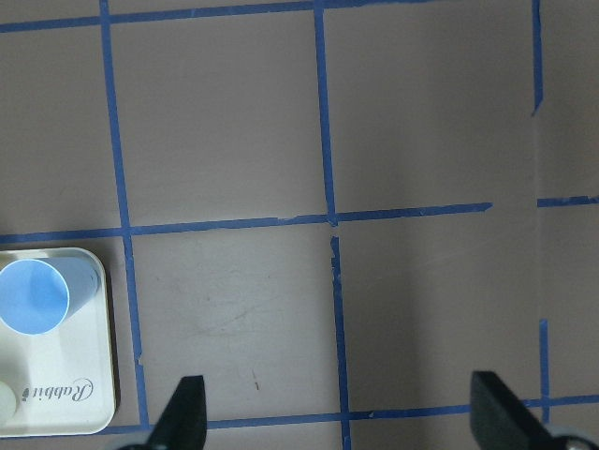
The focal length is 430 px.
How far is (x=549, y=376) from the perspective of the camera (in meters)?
0.518

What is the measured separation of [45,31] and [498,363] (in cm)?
65.0

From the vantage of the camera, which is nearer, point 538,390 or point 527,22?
point 527,22

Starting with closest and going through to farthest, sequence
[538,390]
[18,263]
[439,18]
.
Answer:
[18,263], [439,18], [538,390]

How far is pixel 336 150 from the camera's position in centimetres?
49.9

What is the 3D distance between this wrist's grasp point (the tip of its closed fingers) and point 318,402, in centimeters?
39.2

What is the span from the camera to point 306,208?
50.4 cm

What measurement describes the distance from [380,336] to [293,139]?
0.252 m

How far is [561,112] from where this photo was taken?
49.5 centimetres

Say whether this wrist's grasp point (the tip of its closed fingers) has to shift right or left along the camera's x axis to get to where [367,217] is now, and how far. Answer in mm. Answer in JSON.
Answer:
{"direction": "right", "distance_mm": 63}

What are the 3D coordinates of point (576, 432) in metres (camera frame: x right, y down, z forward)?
(0.332, 0.250, 0.523)

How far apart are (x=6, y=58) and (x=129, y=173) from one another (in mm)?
190

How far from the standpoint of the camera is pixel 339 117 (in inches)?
19.53

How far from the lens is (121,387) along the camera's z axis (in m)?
0.520

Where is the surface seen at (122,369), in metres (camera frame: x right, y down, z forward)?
(-0.215, 0.171, 0.519)

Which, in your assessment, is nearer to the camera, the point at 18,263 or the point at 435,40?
the point at 18,263

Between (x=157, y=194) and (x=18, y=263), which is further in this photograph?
(x=157, y=194)

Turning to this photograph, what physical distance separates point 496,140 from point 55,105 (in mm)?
506

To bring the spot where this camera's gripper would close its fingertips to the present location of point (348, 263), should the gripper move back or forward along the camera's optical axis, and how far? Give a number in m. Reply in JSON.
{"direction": "forward", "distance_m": 0.348}

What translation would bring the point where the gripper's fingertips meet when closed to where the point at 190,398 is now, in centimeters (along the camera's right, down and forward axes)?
(-4.6, -0.6, -3.1)

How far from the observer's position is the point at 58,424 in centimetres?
52.1

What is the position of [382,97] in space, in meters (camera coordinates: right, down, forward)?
(0.091, -0.147, 0.494)

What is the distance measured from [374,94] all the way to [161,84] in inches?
9.56

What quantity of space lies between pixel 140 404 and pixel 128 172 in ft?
0.911

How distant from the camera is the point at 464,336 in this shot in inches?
20.27

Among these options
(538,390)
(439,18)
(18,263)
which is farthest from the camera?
(538,390)

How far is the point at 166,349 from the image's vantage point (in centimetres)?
51.7
